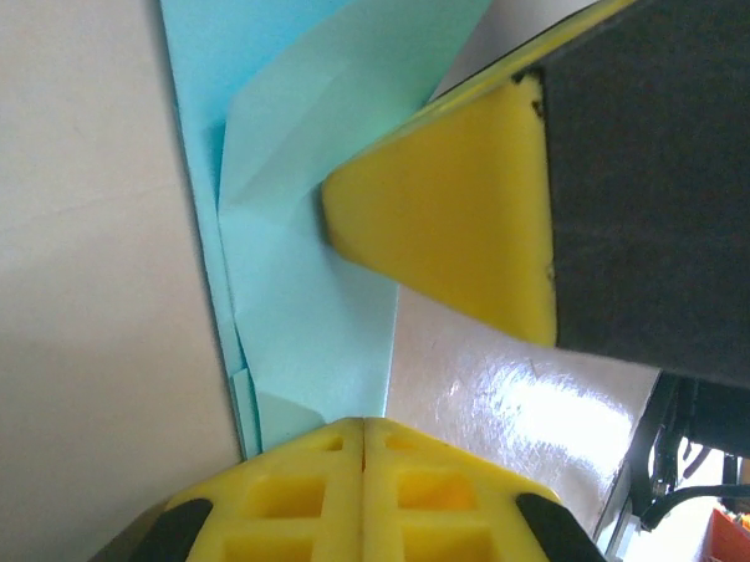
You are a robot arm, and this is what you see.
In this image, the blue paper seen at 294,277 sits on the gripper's left.
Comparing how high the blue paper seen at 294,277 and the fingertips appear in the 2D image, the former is higher.
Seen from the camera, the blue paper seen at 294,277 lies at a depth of 8.3 centimetres.
